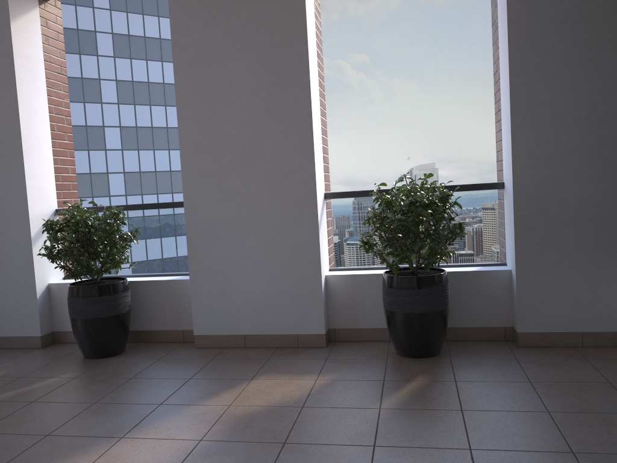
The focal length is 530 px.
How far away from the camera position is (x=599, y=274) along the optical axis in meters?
3.43

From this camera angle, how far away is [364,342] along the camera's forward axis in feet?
12.8

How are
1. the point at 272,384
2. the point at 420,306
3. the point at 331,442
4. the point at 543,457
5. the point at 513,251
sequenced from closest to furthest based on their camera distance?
the point at 543,457 < the point at 331,442 < the point at 272,384 < the point at 420,306 < the point at 513,251

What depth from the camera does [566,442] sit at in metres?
2.24

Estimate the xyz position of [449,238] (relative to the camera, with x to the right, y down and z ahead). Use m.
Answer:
(0.87, 0.04, 3.29)

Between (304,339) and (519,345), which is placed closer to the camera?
(519,345)

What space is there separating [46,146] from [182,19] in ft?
5.34

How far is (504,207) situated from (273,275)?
173 centimetres

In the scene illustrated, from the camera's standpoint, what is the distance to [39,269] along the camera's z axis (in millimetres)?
4280

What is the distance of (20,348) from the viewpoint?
4308 millimetres

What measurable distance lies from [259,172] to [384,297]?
124 cm

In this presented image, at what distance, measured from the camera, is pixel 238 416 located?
8.89 ft

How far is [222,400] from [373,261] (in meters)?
1.63

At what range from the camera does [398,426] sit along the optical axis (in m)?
2.49

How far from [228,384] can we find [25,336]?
2112 millimetres

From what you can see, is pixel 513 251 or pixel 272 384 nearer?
pixel 272 384

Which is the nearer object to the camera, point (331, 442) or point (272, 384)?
point (331, 442)

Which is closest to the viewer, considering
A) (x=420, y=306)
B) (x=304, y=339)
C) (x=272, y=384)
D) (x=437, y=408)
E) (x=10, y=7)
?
(x=437, y=408)

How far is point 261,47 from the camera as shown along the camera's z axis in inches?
147

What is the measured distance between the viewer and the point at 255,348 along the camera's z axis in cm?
390

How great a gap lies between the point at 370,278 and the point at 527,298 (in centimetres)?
106

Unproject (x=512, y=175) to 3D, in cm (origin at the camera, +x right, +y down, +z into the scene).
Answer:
(133, -37, 348)

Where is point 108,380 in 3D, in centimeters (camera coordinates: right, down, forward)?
(-128, 95, 340)
